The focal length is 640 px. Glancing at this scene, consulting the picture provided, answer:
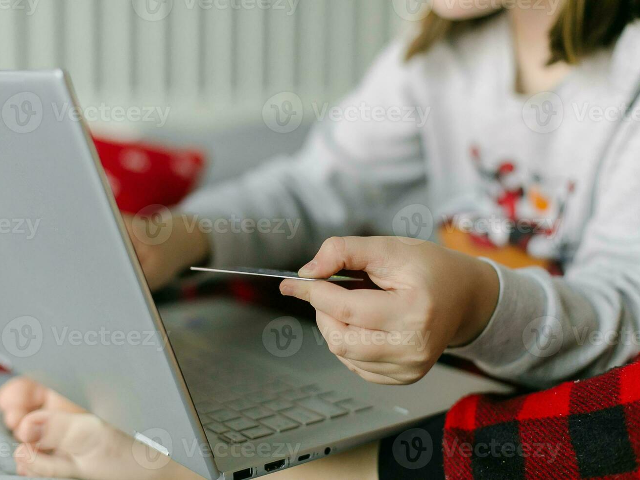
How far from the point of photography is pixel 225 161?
4.11 feet

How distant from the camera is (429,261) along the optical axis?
39cm

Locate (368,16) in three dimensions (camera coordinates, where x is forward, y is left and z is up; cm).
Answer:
(173, -13, 60)

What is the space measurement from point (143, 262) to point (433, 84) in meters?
0.46

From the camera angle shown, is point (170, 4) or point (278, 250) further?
point (170, 4)

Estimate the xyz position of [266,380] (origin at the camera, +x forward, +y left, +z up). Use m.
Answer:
(0.53, 0.04, -0.12)

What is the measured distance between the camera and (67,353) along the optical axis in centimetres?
45

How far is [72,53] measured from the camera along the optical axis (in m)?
1.44

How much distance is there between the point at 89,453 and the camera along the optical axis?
45cm

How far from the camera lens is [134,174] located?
0.97 metres

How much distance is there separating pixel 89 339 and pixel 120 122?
1.22 metres

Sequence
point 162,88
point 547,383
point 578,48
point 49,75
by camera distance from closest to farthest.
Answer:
point 49,75 → point 547,383 → point 578,48 → point 162,88

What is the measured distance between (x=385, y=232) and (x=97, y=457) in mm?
637

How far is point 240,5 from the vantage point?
1551mm

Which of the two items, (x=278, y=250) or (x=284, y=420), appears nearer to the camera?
(x=284, y=420)

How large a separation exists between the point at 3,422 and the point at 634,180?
0.58 m

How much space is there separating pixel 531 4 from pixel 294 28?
3.14ft

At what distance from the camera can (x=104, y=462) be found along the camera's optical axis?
438 millimetres

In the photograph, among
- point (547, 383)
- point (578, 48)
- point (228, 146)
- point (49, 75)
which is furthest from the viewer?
point (228, 146)

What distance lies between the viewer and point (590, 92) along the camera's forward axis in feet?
2.27

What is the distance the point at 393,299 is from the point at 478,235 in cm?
48

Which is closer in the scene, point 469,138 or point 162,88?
point 469,138

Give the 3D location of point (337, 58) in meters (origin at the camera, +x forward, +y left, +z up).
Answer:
(1.72, -0.05, 0.49)
